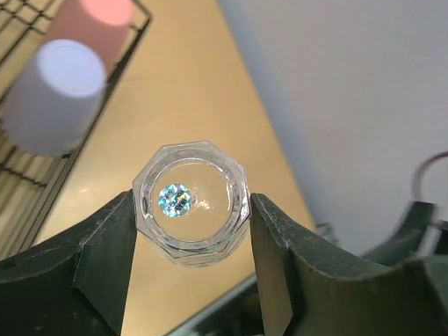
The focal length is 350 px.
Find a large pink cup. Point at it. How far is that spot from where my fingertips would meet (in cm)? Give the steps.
Where the fingertips would meet: at (194, 199), depth ≈ 14.9 cm
Large pink cup: at (95, 16), depth ≈ 29.7 cm
Ahead = object depth - fingertip depth = 29.7 - 14.9 = 14.8 cm
Right of the fingertips ≈ -9.2 cm
Down from the fingertips ≈ -14.3 cm
Distance = sqrt(ahead^2 + right^2 + down^2) = sqrt(14.8^2 + (-9.2)^2 + (-14.3)^2) = 22.5 cm
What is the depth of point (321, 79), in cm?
70.4
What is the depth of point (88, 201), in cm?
49.0
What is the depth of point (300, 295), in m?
0.073
